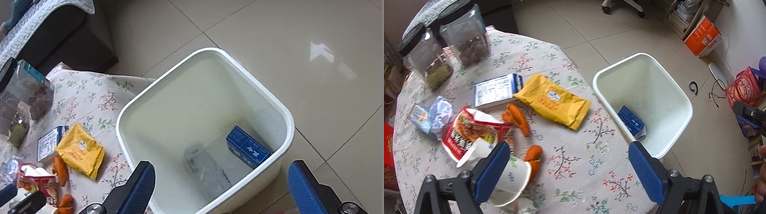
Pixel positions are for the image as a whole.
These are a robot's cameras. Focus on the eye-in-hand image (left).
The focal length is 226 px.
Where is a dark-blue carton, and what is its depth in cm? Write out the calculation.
Position in the image: (247, 146)
Opposite edges: (238, 158), (254, 138)
Span in the image = √((254 - 238)² + (158 - 138)²) = 26 px
Real span ≈ 5.9 cm
Distance from the camera = focal length · real span / span in the image = 226 · 5.9 / 26 = 51.3 cm
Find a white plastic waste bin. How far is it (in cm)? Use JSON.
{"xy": [147, 101], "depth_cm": 37.5}
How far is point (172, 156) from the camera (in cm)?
48.8
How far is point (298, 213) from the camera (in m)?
0.433
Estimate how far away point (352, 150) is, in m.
0.474
